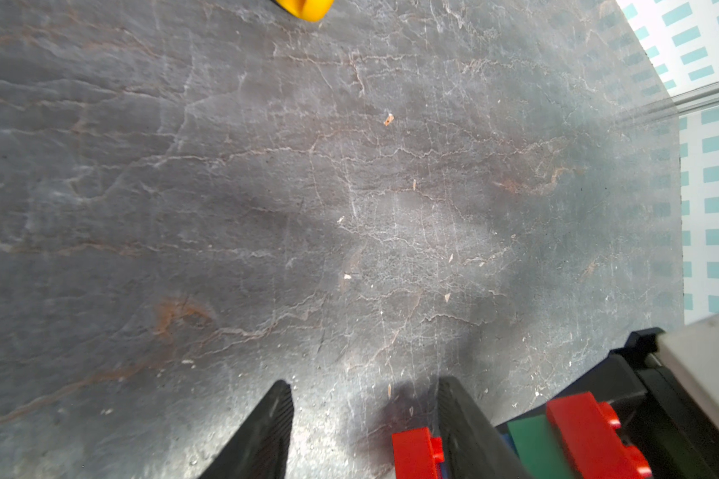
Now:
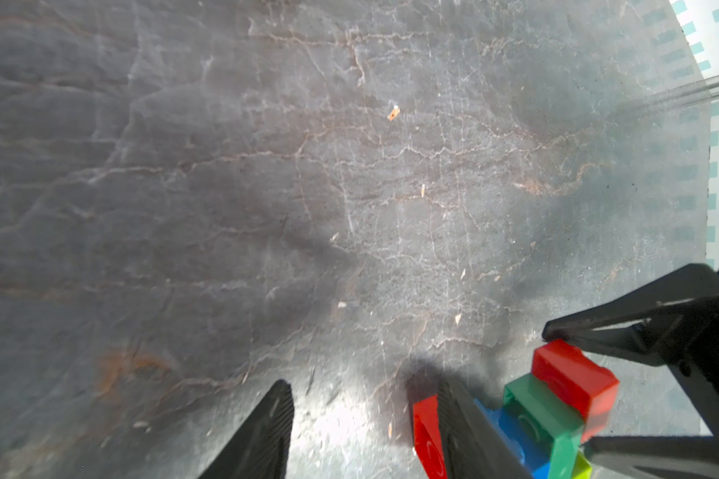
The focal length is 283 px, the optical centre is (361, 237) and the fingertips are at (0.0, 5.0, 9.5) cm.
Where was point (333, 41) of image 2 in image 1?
[339, 61]
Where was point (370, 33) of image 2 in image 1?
[368, 55]
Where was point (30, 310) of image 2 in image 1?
[109, 262]
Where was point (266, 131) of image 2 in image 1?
[286, 131]
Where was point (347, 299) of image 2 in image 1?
[351, 272]
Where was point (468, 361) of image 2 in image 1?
[458, 336]
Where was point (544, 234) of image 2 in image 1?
[524, 228]
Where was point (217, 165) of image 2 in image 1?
[248, 156]
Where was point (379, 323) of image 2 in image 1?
[378, 295]
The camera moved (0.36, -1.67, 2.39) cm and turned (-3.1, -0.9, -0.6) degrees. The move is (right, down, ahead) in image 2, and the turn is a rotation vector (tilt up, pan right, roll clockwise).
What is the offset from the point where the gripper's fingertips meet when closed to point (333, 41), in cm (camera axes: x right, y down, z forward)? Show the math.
Match in image 1: (339, 61)
Lens distortion: small
Corrected for the turn = (339, 61) rotated by (3.1, 0.9, 0.6) degrees = (345, 39)
Shift in x = 345 − 333 = 12 px
Pixels from centre = 345 − 361 = -16 px
Depth = (focal length × move right − pixels from centre × move ahead) / shift = (283 × 0.36 − (-16) × 2.39) / 12 = (101.88 − (-38.24)) / 12 = 140.12 / 12 = 11.7 cm
Right of the camera ≈ -1.1 cm
Down from the camera ≈ -7.6 cm
Offset = (right, down, depth) − fingertips = (-1.1, -7.6, 11.7) − (0.0, 5.0, 9.5) = (-1.1, -12.6, 2.2) cm
If I closed now, would that point be between the fingertips? no
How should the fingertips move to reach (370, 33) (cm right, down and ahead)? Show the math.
Match in image 1: (368, 55)
Lens distortion: small
Corrected for the turn = (368, 55) rotated by (3.1, 0.9, 0.6) degrees = (375, 33)
Shift in x = 375 − 370 = 5 px, too small to triangulate
Depth ≈ 13.4 cm
Right of the camera ≈ 0.4 cm
Down from the camera ≈ -9.0 cm
Offset = (right, down, depth) − fingertips = (0.4, -9.0, 13.4) − (0.0, 5.0, 9.5) = (0.4, -14.0, 3.9) cm
If I closed now, would that point be between the fingertips? no
